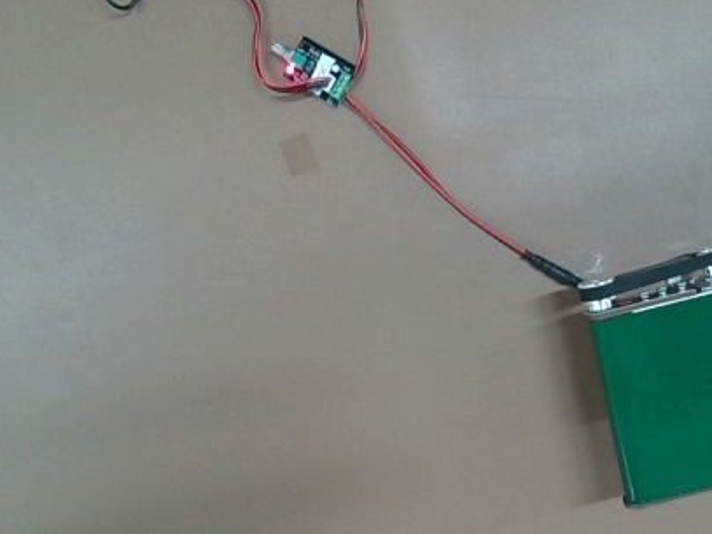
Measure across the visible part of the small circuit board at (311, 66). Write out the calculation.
Actual size ~ 6.4 cm
Endpoints: (276, 45), (346, 87)
Size in the image = sqrt((346 - 276)**2 + (87 - 45)**2) = 82 px
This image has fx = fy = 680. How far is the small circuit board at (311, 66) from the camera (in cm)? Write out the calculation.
Depth = focal length * actual size / size in the image = 680 * 6.4 / 82 = 53.1 cm
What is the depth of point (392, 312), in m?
0.566
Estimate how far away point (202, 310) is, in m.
0.563
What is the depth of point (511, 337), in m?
0.571
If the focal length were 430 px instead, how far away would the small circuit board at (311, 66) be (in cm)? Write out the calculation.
Depth = focal length * actual size / size in the image = 430 * 6.4 / 82 = 33.6 cm
